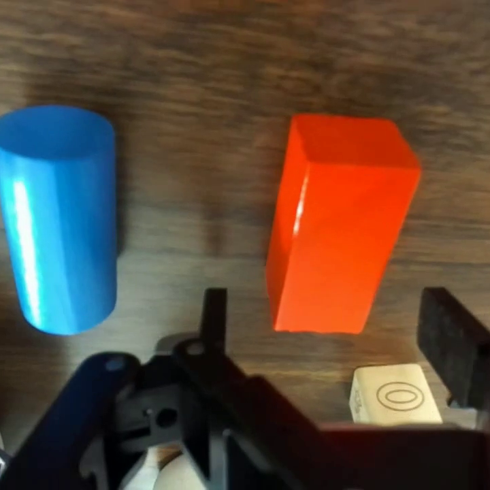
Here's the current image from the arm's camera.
Question: Rebuilding this photo as paper cutout layers, should the wooden block at pixel <392, 397> be placed behind the blue cylinder at pixel <53, 140>?
Answer: yes

Question: If the orange block at pixel <352, 171> were moved to the other side of the blue cylinder at pixel <53, 140>, which way would it travel in the picture, left or right?
Answer: left

Question: A crop window is centered on the blue cylinder at pixel <53, 140>. To re-center it on the wooden block at pixel <392, 397>, which way should it slide, left or right?
Answer: right

Question: Moving at the same steady speed straight from the camera, which could the gripper reach first, the orange block at pixel <352, 171> or the wooden block at pixel <392, 397>?
Answer: the orange block

